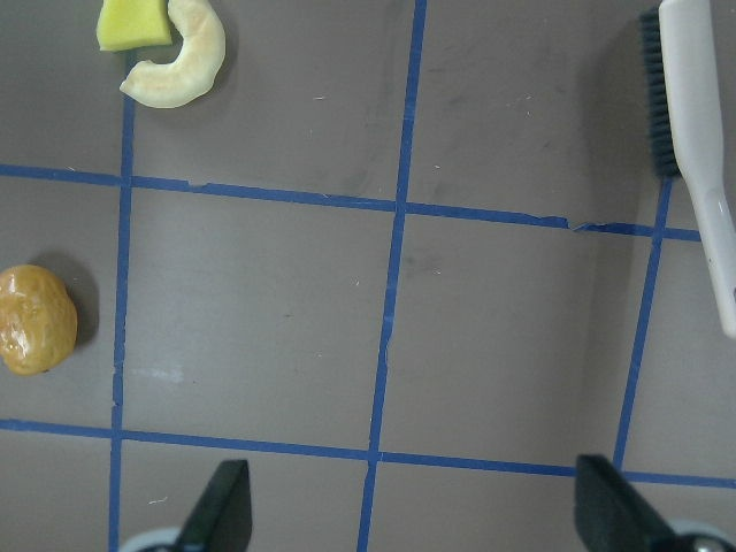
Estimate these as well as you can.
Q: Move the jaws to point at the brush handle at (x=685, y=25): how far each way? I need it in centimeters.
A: right 23.2; up 22.7
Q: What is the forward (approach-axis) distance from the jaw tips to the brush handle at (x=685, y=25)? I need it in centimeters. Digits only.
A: 28.2
